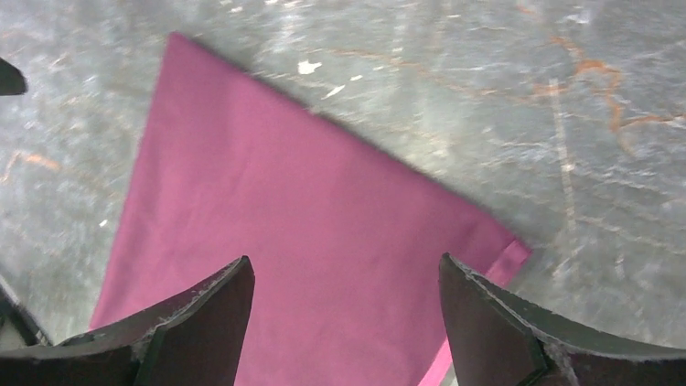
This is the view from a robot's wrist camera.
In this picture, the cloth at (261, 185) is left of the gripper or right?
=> left
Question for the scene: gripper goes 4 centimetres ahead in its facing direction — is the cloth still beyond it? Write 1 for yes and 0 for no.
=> 1
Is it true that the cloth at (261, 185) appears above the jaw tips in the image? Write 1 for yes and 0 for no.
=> 1
